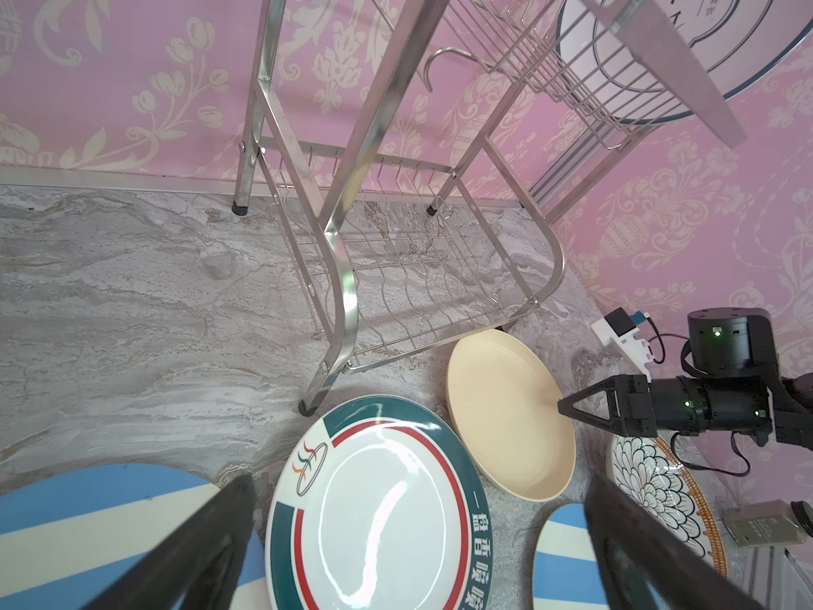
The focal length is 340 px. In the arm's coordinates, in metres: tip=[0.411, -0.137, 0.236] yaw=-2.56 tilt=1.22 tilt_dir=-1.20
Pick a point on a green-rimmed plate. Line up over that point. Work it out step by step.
Green-rimmed plate: at (377, 522)
Where the gripper would land: (265, 564)
Gap right in the image ≈ 0.090 m
Gap up in the image ≈ 0.032 m
Image right, in the arm's axes = (cos(yaw), sin(yaw)) = (cos(-2.56), sin(-2.56)) = (-0.836, -0.549)
Image up, in the arm's axes = (-sin(yaw), cos(yaw)) = (0.549, -0.836)
Move = gap right × image right + gap up × image up = 0.090 × (-0.836, -0.549) + 0.032 × (0.549, -0.836) = (-0.058, -0.076) m
Goal = tip + move = (0.411, -0.137) + (-0.058, -0.076) = (0.353, -0.213) m
Length of the move = √((-0.058)² + (-0.076)²) = 0.096 m
Lined up to begin with (within 0.02 m)? 0.096 ≥ 0.02, so no
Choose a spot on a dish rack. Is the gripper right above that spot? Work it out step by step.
Dish rack: at (408, 282)
Where the gripper would land: (265, 564)
Gap right in the image ≈ 0.116 m
Gap up in the image ≈ 0.303 m
Image right, in the arm's axes = (cos(yaw), sin(yaw)) = (cos(-2.56), sin(-2.56)) = (-0.836, -0.549)
Image up, in the arm's axes = (-sin(yaw), cos(yaw)) = (0.549, -0.836)
Move = gap right × image right + gap up × image up = 0.116 × (-0.836, -0.549) + 0.303 × (0.549, -0.836) = (0.069, -0.317) m
Goal = tip + move = (0.411, -0.137) + (0.069, -0.317) = (0.480, -0.454) m
Length of the move = √(0.069² + (-0.317)²) = 0.324 m
Lined up (within 0.02 m)? 0.324 ≥ 0.02, so no
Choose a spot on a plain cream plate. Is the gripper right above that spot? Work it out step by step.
Plain cream plate: at (516, 435)
Where the gripper would land: (265, 564)
Gap right in the image ≈ 0.275 m
Gap up in the image ≈ 0.133 m
Image right, in the arm's axes = (cos(yaw), sin(yaw)) = (cos(-2.56), sin(-2.56)) = (-0.836, -0.549)
Image up, in the arm's axes = (-sin(yaw), cos(yaw)) = (0.549, -0.836)
Move = gap right × image right + gap up × image up = 0.275 × (-0.836, -0.549) + 0.133 × (0.549, -0.836) = (-0.157, -0.262) m
Goal = tip + move = (0.411, -0.137) + (-0.157, -0.262) = (0.254, -0.399) m
Length of the move = √((-0.157)² + (-0.262)²) = 0.305 m
Lined up (within 0.02 m)? 0.305 ≥ 0.02, so no
